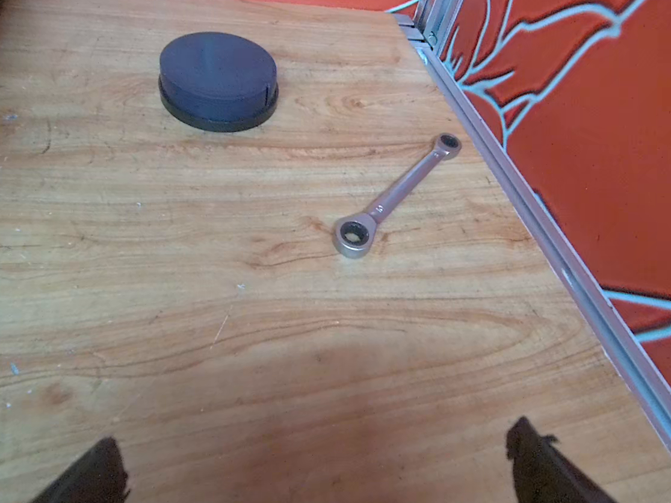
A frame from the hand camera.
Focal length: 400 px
How far does the hand need to go straight ahead to be even with the dark round disc at (x=219, y=72) in inches? Just the number.

8.9

With a tolerance of 1.4 in, is the gripper pointed at the dark round disc at (x=219, y=72)? Write 1 for yes and 0 for no.

0

